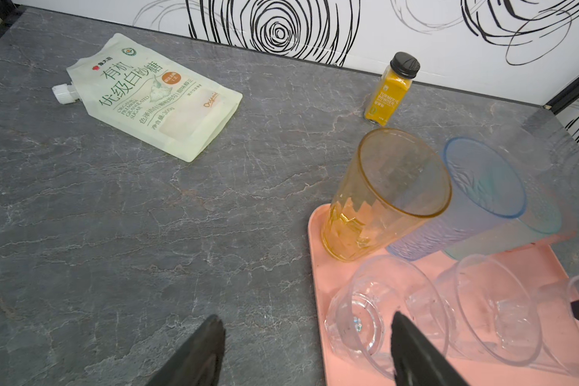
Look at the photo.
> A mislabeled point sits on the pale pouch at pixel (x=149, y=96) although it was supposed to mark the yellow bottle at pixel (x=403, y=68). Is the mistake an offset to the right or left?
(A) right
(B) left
(B)
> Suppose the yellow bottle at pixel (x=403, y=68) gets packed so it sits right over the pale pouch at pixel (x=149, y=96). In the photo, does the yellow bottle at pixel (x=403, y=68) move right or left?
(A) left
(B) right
(A)
